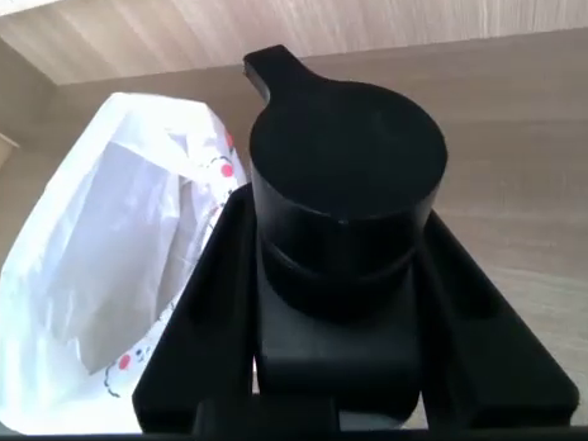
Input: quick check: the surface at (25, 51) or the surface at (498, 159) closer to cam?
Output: The surface at (498, 159)
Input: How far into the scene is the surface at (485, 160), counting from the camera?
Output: 38.1 cm
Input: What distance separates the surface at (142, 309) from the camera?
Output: 45.0 cm
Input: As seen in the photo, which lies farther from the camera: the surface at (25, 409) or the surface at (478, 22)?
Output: The surface at (478, 22)
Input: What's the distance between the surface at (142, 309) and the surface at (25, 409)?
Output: 13.4 cm
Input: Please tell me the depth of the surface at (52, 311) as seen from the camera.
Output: 44.7 cm
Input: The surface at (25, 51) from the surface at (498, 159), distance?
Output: 76.5 cm
